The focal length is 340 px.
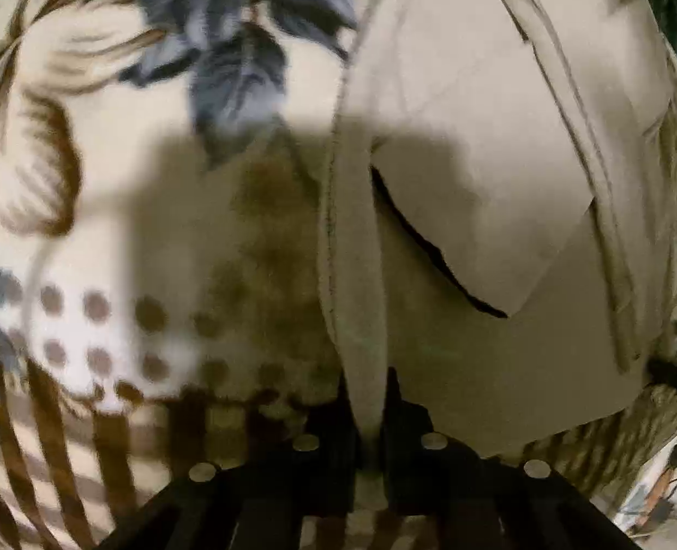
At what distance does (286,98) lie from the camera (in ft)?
0.359

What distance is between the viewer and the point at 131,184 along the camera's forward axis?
0.096 metres

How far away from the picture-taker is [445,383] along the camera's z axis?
0.461 feet

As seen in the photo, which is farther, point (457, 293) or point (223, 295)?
point (457, 293)

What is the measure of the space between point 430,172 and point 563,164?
94 millimetres

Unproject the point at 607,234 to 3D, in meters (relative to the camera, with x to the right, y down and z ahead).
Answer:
(0.176, -0.029, 0.167)

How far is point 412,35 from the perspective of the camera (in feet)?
0.404

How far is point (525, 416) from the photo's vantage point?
15.7cm

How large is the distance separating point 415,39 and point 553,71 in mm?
103

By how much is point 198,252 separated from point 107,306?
40 mm

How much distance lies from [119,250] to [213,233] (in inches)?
1.38

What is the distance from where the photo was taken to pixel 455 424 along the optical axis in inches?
5.65

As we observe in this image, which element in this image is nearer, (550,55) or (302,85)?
(302,85)

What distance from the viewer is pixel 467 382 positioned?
5.67 inches

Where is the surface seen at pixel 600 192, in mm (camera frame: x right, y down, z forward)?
(166, -56, 162)

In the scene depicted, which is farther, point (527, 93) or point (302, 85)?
point (527, 93)

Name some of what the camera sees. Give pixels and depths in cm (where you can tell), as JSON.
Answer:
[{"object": "beige garment", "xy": [472, 180], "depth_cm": 13.4}, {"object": "floral patterned cloth", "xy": [90, 137]}]

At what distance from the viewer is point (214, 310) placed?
0.108 m
